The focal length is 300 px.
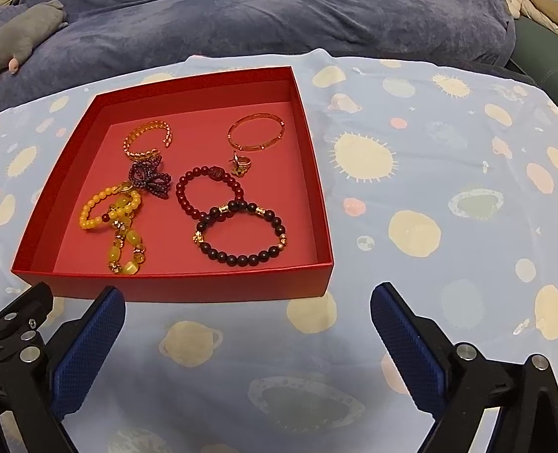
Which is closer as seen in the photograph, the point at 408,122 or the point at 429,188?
the point at 429,188

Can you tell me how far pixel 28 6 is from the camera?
2.719 feet

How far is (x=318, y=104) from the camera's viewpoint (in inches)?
13.17

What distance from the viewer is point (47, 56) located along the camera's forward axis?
0.69 m

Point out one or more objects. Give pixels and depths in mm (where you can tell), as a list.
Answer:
- yellow bead bracelet (99, 208)
- shallow red box (178, 285): 180 mm
- red bead bracelet (207, 186)
- grey plush toy (20, 38): 640 mm
- purple bead bow (148, 179): 265 mm
- chunky amber bracelet (128, 255)

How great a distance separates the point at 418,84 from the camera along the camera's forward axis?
0.36 m

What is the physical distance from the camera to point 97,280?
174 millimetres

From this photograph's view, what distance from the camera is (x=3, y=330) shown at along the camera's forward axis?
76 millimetres

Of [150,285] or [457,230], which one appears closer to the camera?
[150,285]

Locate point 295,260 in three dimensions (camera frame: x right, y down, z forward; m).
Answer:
(0.012, 0.025, 0.226)

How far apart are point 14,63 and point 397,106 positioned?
1.19 m

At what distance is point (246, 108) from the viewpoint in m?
0.34

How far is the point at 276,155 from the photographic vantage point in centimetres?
29.1

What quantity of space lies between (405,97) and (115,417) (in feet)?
1.46

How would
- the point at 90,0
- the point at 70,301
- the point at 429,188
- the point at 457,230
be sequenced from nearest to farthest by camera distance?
the point at 70,301, the point at 457,230, the point at 429,188, the point at 90,0

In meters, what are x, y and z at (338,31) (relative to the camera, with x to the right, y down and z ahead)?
(0.187, -0.553, 0.738)

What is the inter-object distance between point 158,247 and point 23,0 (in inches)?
68.89

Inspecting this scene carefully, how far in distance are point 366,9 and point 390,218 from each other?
803mm
